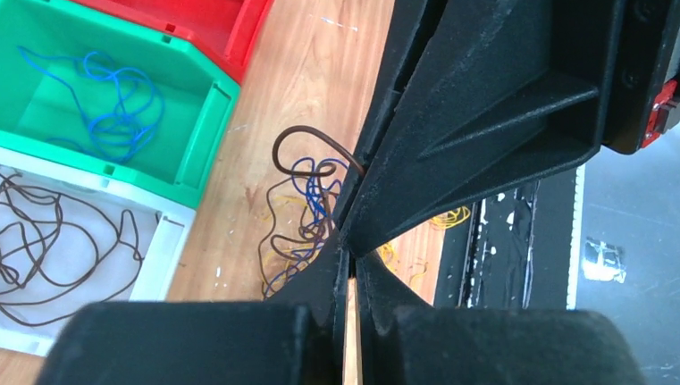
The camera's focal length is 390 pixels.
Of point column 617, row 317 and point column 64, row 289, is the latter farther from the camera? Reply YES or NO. NO
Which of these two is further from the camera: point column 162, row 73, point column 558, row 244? point column 558, row 244
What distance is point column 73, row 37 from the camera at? 12.8 in
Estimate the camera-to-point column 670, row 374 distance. 16.7 in
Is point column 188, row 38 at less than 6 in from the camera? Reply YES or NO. NO
